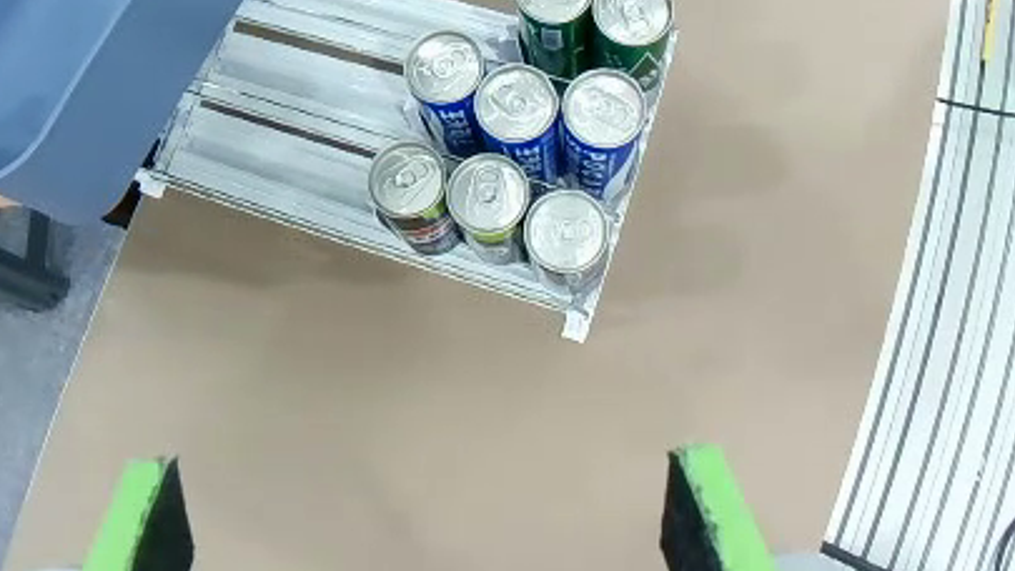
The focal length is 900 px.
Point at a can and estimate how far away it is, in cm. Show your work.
Position in the image: (409, 171)
Endpoints: (376, 207), (444, 193)
Apparent size = √((444 - 376)² + (207 - 193)²) = 69 px
True size ≈ 4.4 cm
Distance from the camera = focal length · true size / apparent size = 900 · 4.4 / 69 = 57.4 cm
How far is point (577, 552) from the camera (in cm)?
60.6
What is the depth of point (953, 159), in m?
0.76
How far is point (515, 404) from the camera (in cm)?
64.1
